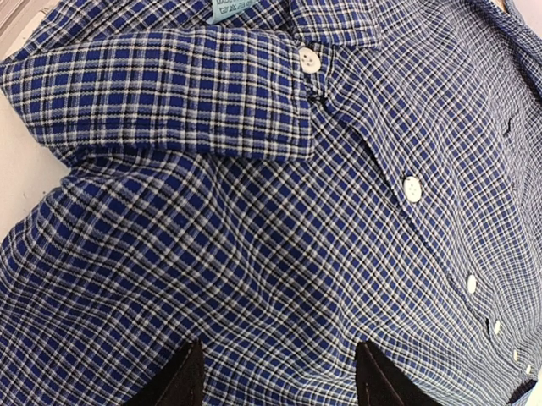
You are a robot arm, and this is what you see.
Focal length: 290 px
How far in the gripper's pointing direction does the pale button at column 311, row 65 lie beyond the fingertips, in centimetres? Roughly is fine. Number only.
5

How far is the collar from the end of the gripper fingers, in centimetres? Roughly is fine. Number only.
13

How far must you still advance to be level with the garment at column 275, row 213, in centimetres? Roughly is fine. Number only.
2

To line the hand up with the pale button at column 311, row 65, how far left or right, and how far up or down, in centimetres? Roughly is fine. Number only. Positive means left and up.
[-1, 10]

